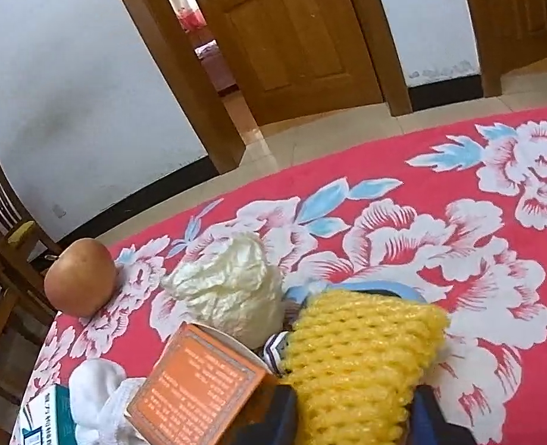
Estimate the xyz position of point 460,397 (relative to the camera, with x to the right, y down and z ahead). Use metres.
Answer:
(0.071, 0.066, 0.116)

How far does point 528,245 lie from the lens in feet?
0.51

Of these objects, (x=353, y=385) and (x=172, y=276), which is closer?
(x=353, y=385)

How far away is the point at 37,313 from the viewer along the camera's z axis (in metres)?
1.36

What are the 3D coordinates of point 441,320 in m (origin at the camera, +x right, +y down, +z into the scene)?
(0.062, 0.035, 0.122)

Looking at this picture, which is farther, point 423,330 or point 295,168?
point 295,168

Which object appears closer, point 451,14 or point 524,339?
point 524,339

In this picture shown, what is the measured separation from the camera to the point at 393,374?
0.10 m

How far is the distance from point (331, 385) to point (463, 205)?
145 millimetres

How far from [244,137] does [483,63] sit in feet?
4.44

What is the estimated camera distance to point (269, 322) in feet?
0.53

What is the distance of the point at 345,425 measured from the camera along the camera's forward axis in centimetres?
9.7

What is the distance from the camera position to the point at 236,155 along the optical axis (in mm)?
1883

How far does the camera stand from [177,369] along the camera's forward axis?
12.8 centimetres

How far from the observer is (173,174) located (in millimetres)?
1903

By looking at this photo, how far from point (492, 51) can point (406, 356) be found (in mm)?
1737

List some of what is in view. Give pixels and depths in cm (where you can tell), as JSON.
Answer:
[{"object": "crumpled cream wrapper", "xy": [226, 283], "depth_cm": 15.1}, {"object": "orange carton", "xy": [199, 396], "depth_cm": 11.7}, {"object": "white sock", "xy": [104, 408], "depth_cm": 14.9}, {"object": "yellow foam net", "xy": [357, 366]}]

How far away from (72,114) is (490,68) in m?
2.03
